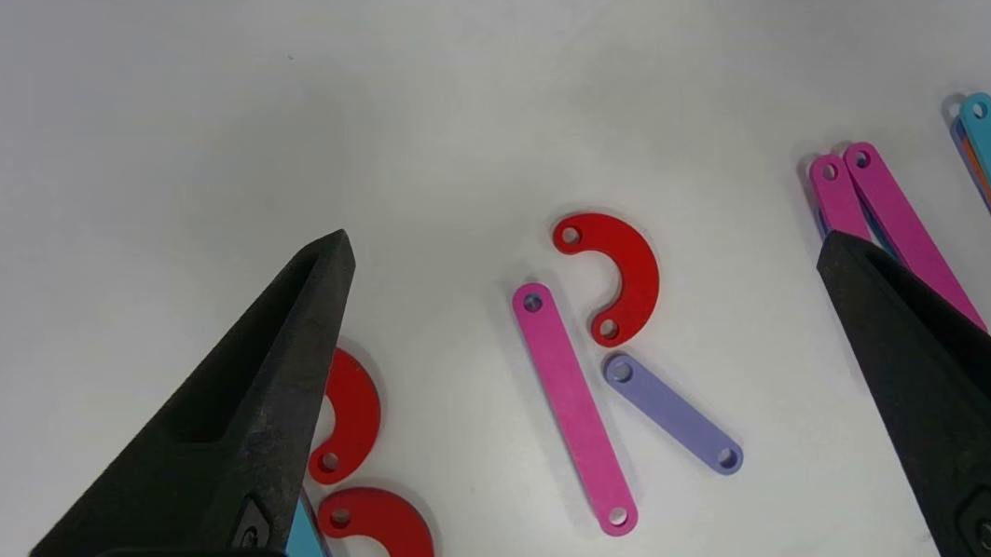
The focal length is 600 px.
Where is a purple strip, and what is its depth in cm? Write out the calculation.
Location: (673, 413)
Edge pixels: (606, 357), (740, 469)
Apparent size = √((740 − 606)² + (469 − 357)²) = 175 px
Real size ≈ 9.2 cm
Distance = focal length × real size ÷ apparent size = 600 × 9.2 ÷ 175 = 31.5 cm
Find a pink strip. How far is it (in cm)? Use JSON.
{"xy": [572, 406], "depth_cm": 29.3}
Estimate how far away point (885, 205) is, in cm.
31.8
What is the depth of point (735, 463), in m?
0.311
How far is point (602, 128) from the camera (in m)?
0.313
